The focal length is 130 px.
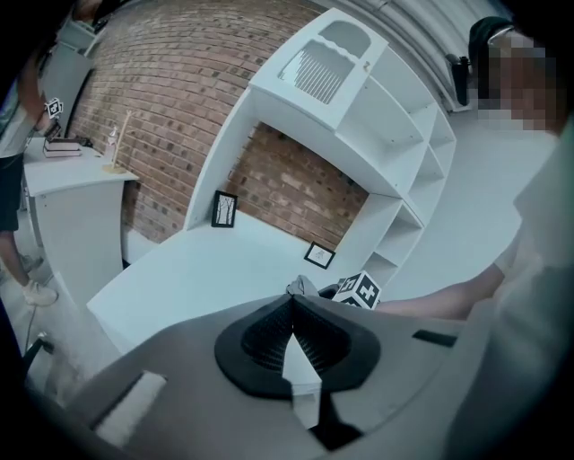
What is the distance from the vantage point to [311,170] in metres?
0.694

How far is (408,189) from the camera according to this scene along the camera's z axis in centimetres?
46.9

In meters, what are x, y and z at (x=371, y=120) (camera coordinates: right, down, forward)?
(0.426, -0.557, 0.526)

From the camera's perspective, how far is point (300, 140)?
1.809ft

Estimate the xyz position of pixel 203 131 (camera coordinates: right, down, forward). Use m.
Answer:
(-0.453, -0.511, 0.552)

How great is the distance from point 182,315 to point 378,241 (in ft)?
2.264

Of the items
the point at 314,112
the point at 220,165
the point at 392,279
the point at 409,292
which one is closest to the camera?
the point at 314,112

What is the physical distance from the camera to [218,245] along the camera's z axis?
1.453ft

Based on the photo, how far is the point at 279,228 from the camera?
77.7 cm

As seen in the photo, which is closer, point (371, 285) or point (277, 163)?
point (371, 285)

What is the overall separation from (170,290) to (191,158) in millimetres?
692

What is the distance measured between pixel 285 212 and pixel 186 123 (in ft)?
2.476

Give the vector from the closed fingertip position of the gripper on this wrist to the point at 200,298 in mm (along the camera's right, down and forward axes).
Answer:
(-194, 94, 126)

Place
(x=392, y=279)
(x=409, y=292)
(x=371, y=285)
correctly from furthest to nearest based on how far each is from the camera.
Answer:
(x=392, y=279) > (x=409, y=292) > (x=371, y=285)

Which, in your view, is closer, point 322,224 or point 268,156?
point 268,156

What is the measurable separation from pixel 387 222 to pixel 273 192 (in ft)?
1.883

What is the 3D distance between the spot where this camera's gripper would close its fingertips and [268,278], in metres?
0.342

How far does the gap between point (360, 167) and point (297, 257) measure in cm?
52.5

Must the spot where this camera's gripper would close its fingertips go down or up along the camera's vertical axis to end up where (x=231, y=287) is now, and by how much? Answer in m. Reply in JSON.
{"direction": "down", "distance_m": 0.097}

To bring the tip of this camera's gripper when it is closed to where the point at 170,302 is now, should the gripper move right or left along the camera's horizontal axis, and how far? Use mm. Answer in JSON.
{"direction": "left", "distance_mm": 232}

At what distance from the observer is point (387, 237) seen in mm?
761

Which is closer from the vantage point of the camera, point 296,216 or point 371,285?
point 371,285

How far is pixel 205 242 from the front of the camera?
1.378ft

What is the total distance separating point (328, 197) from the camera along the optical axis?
754 millimetres

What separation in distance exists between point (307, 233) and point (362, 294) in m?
0.589

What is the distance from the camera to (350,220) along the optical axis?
821 millimetres

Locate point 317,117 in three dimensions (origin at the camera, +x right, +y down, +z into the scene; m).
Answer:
(0.082, -0.328, 0.329)
